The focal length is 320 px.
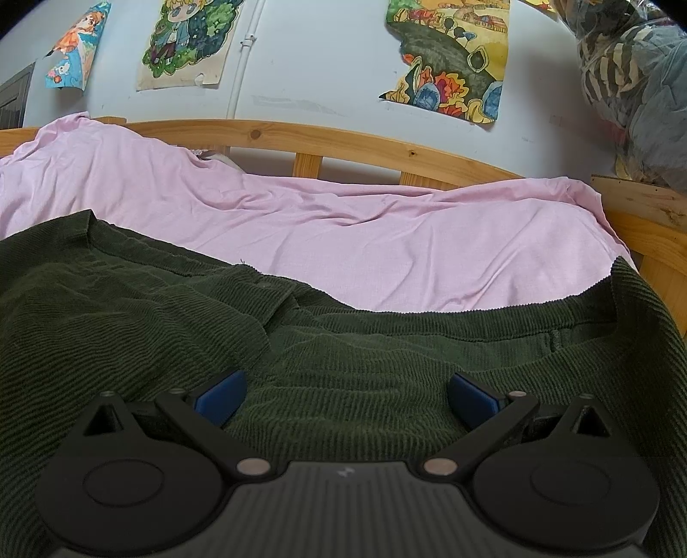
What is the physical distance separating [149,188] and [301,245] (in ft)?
0.955

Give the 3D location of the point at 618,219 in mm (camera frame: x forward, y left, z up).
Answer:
(387, -461, 134)

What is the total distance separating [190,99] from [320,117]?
0.320 m

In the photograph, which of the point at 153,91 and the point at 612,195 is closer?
the point at 612,195

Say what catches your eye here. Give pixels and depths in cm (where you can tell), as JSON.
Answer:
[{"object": "posters", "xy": [447, 56], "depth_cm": 49.4}, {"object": "wooden bed rail", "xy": [386, 150], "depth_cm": 52.6}, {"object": "dark green corduroy garment", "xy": [344, 365]}]

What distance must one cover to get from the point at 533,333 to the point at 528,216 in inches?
12.47

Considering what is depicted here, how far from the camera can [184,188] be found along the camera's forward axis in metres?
0.458

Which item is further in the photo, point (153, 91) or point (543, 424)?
point (153, 91)

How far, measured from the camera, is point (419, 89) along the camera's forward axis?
0.533 meters

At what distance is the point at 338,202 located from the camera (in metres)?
0.474

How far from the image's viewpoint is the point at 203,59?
20.79 inches

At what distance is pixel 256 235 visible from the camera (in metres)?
0.398

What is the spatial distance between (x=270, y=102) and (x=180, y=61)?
0.924 ft

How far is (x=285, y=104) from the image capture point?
0.571 meters

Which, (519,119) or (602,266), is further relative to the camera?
(519,119)

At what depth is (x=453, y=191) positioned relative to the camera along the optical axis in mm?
501

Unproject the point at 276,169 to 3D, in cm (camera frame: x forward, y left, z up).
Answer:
(56.3, 13.4, 24.5)

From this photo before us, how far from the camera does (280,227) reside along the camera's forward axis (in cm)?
42.1
